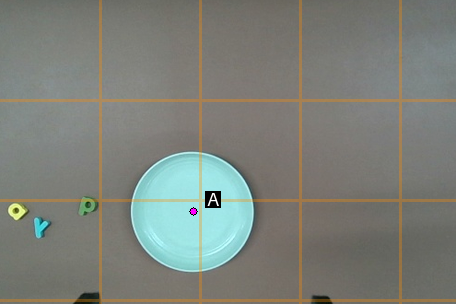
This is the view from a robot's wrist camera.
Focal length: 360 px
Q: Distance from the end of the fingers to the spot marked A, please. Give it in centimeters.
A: 44.0
